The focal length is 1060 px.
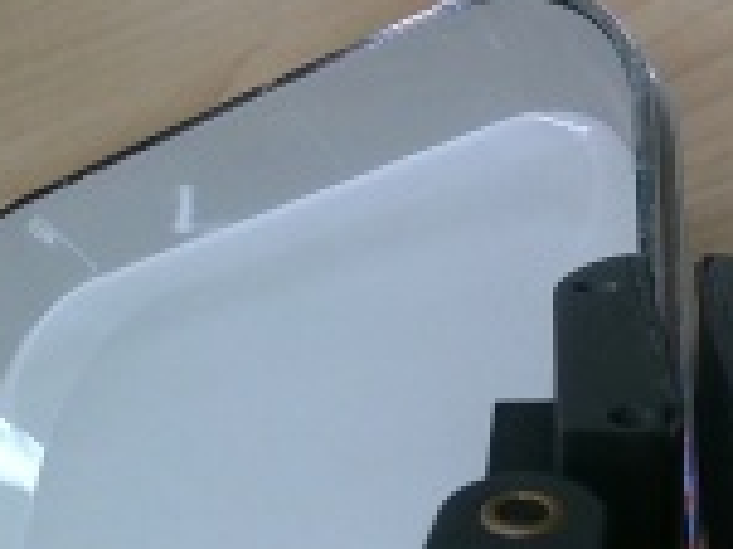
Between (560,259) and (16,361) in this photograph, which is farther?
(16,361)

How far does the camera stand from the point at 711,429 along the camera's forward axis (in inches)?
3.29

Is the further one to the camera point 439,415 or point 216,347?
point 216,347

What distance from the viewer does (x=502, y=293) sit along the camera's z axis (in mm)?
162

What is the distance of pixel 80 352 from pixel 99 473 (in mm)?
27

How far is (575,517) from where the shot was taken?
6.9 centimetres

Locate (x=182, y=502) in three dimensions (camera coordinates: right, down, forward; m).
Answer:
(-0.029, 0.038, 0.182)

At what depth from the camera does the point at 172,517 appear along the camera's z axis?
0.600ft

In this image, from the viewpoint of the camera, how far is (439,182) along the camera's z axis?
179 millimetres

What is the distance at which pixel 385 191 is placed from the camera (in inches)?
7.33

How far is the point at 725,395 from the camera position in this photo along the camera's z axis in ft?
0.26

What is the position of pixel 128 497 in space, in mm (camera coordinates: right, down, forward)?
(-39, 38, 190)

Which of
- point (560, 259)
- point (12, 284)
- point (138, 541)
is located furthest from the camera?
point (12, 284)

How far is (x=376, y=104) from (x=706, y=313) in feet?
0.32

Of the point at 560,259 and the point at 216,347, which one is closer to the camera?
the point at 560,259

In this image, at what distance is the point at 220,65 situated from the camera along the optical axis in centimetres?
24.7

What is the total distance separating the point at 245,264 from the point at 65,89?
0.328ft

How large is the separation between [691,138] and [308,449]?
8.1cm

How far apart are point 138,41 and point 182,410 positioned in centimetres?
11.3

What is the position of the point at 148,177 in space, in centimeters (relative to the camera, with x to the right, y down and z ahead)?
(-3.7, -1.7, 20.0)

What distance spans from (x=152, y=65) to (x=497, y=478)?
0.21 metres

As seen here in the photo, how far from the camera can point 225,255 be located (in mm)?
203

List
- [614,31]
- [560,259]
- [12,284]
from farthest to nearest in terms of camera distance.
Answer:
[12,284] → [560,259] → [614,31]
